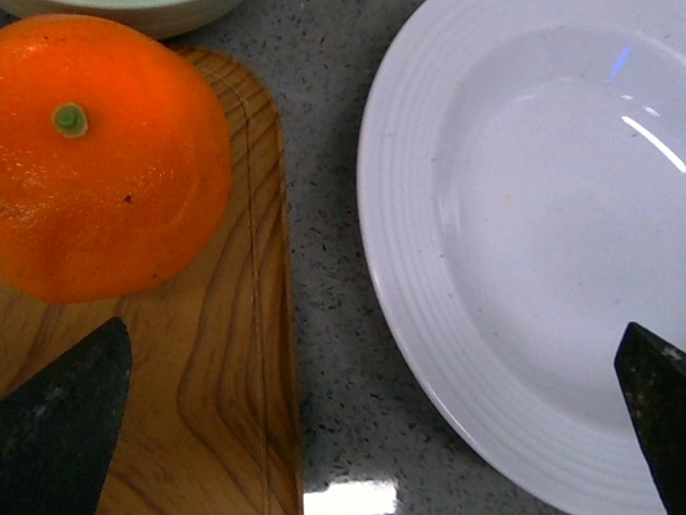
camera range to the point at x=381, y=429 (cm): 20.5
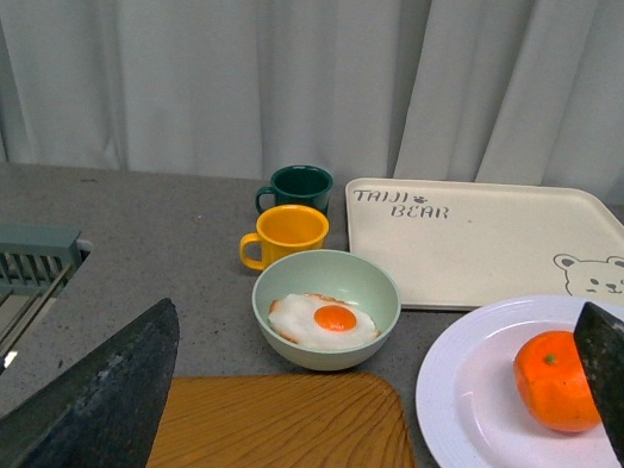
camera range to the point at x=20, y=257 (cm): 60.1
